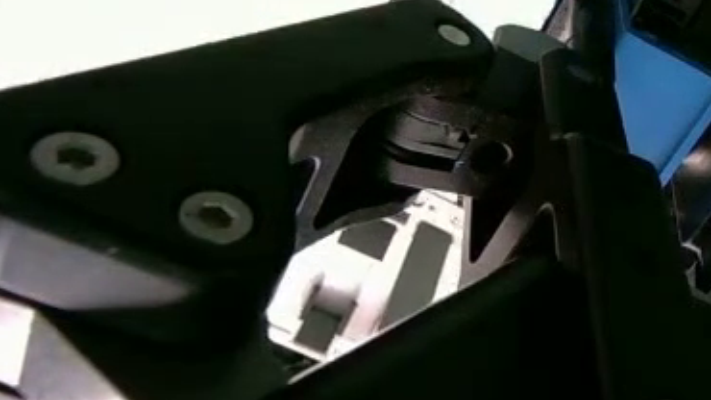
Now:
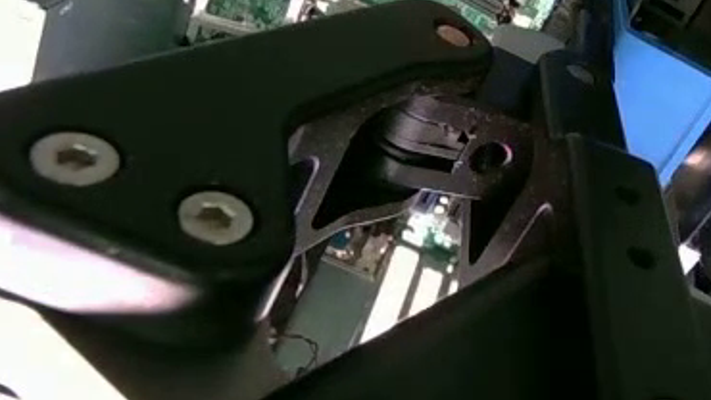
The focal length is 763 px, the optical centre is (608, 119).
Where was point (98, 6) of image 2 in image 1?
hidden
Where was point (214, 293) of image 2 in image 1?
on the gripper
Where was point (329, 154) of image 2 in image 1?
on the gripper
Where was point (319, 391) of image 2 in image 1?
on the gripper
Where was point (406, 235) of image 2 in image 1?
out of view
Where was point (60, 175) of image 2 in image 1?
on the gripper
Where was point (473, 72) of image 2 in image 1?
on the gripper
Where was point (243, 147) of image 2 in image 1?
on the gripper
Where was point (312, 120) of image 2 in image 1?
on the gripper
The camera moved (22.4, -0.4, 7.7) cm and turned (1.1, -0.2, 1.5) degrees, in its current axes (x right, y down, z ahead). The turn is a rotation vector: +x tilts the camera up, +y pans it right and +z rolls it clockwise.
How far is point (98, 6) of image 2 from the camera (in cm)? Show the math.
In image 1: hidden, so can't triangulate
Depth by eye ≈ 32.4 cm
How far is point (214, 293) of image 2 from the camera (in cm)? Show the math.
In image 1: it moves with the camera, so can't triangulate
Depth by eye ≈ 6.2 cm
